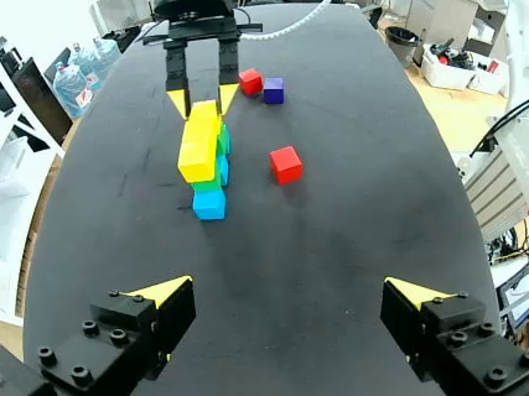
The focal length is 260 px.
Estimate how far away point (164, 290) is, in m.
0.090
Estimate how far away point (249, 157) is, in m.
0.348
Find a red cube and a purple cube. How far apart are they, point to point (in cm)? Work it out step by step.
Red cube: pixel (284, 161), depth ≈ 30.7 cm
Purple cube: pixel (273, 84), depth ≈ 38.5 cm
Difference across the image ≈ 13.1 cm
Depth difference = 38.5 - 30.7 = 7.8 cm
Distance = √(difference across the image² + depth difference²) = √(13.1² + 7.8²) = 15.2 cm
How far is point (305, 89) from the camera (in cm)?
42.3
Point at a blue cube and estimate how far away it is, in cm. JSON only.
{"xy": [207, 202], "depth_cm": 27.9}
